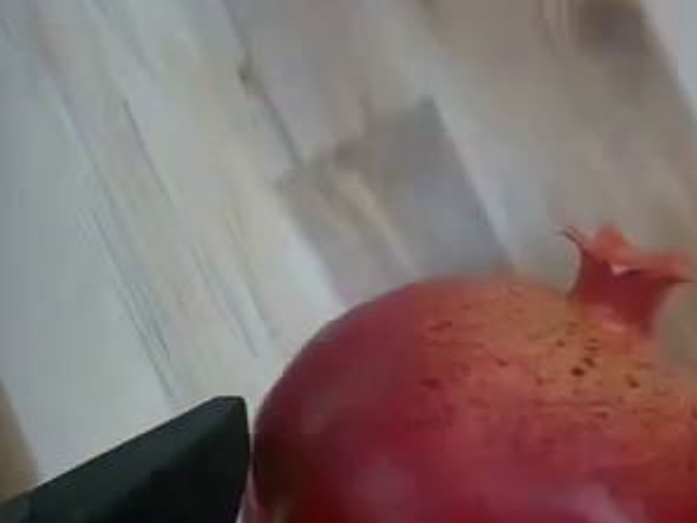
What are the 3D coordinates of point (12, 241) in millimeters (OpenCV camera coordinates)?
(-81, -5, 201)

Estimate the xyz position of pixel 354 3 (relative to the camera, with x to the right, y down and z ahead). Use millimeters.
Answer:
(2, -53, 161)

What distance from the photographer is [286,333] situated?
6.76 inches

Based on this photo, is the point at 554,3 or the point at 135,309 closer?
the point at 554,3

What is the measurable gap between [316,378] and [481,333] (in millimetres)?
23

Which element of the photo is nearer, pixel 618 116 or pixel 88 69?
pixel 618 116

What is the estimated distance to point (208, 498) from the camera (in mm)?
93

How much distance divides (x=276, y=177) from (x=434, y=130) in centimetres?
3.7

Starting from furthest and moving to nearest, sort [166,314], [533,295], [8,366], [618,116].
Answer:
[8,366], [166,314], [618,116], [533,295]

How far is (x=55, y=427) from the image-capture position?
0.199m

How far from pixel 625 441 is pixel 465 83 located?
0.288 ft

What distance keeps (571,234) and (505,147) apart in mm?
22

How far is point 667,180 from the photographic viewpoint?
137 mm

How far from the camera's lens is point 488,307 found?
10.2cm

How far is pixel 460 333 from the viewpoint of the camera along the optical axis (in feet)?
0.324

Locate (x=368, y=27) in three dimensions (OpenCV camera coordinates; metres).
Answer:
(0.005, -0.048, 0.160)

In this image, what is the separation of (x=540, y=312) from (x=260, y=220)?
0.086 metres

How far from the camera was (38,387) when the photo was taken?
0.658ft

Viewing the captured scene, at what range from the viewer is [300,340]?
0.559 ft

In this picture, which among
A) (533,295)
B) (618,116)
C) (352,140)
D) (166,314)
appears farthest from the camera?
(166,314)

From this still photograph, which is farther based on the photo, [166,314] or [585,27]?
[166,314]

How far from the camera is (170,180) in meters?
0.181

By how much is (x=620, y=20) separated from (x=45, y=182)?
0.137m
